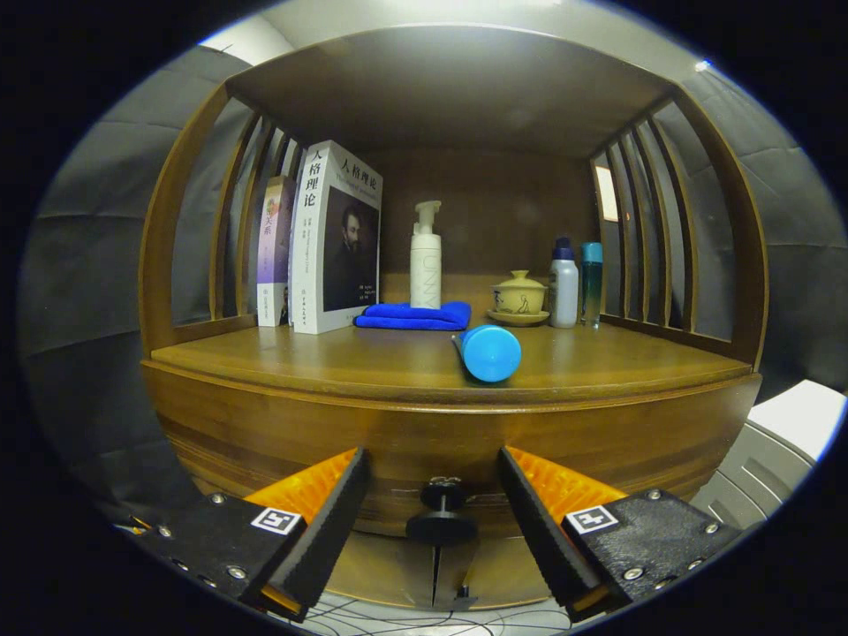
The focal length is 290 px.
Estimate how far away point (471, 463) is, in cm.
13.9
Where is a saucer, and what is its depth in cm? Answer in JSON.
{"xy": [518, 319], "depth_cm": 37.3}
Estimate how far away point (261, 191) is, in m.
0.314
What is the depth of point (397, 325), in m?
0.343
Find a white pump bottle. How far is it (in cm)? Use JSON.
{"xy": [427, 241], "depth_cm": 38.4}
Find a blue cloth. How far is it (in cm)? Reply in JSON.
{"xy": [384, 316], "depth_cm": 35.4}
